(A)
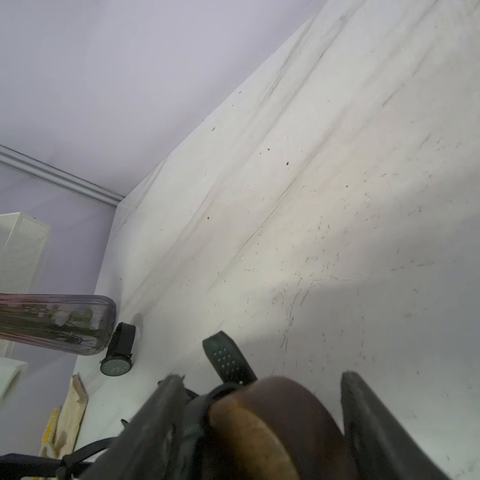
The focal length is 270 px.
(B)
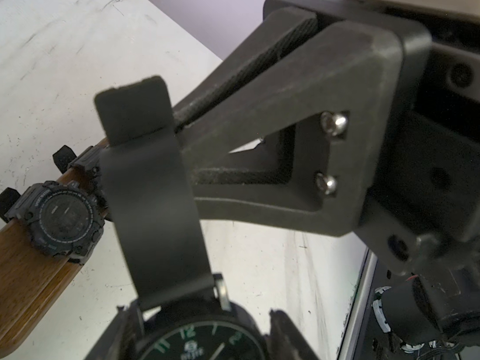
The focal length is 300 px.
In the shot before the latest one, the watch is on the left.
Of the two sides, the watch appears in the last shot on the left.
